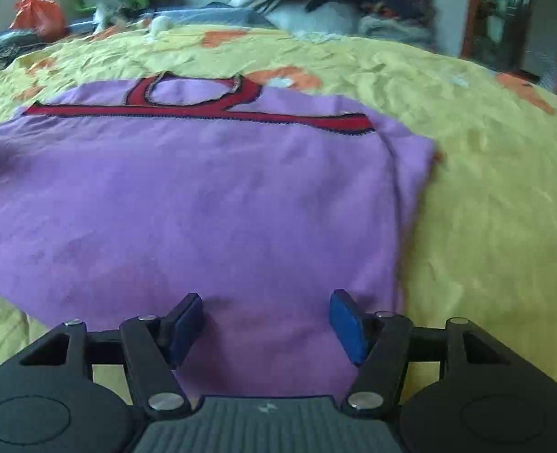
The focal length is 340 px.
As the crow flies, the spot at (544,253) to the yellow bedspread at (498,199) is 57 millimeters.
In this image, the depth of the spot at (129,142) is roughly 279 millimeters.
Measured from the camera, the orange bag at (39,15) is 1089 millimeters away.
